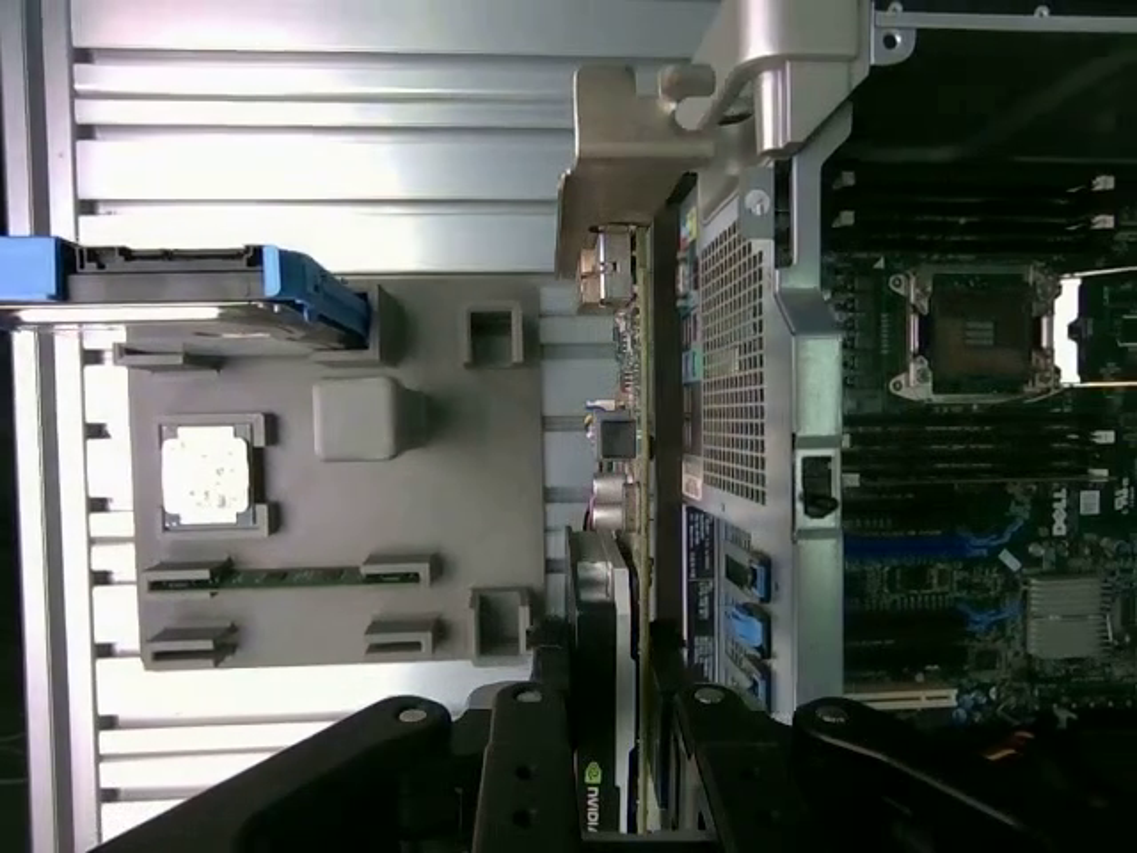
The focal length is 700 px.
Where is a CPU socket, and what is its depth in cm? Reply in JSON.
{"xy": [981, 320], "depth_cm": 38.0}
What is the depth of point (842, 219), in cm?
35.8
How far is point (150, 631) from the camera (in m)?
0.37
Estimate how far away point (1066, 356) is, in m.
0.37
